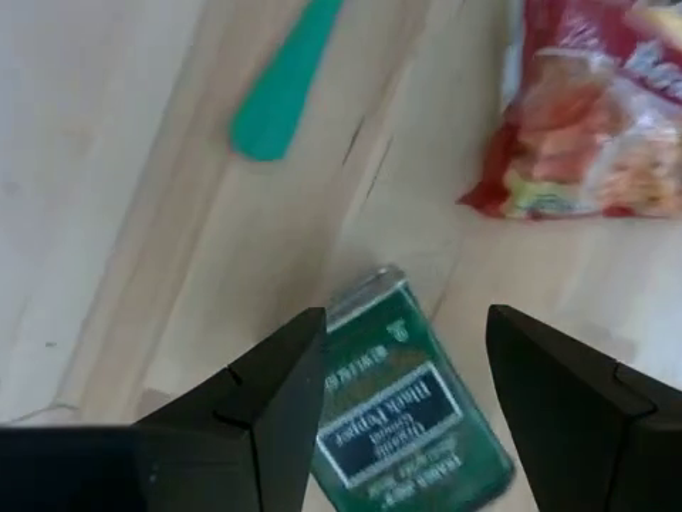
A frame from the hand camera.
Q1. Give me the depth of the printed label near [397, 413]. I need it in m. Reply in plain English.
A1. The printed label near [397, 413] has a depth from the camera of 0.143 meters.

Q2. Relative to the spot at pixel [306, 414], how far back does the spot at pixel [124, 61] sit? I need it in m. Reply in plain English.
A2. Subtracting the depth of the spot at pixel [306, 414] from that of the spot at pixel [124, 61] gives 0.073 meters.

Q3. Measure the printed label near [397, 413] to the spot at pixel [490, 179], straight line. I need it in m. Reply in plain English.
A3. The real-world distance between the printed label near [397, 413] and the spot at pixel [490, 179] is approximately 0.081 meters.

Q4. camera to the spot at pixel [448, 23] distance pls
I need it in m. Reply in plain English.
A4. The estimated depth of the spot at pixel [448, 23] from the camera is 0.164 meters.

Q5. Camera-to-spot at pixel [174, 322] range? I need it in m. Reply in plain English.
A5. The spot at pixel [174, 322] has a depth from the camera of 0.167 meters.

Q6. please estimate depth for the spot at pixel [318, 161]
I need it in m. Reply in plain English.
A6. The camera sees the spot at pixel [318, 161] at a depth of 0.166 meters.

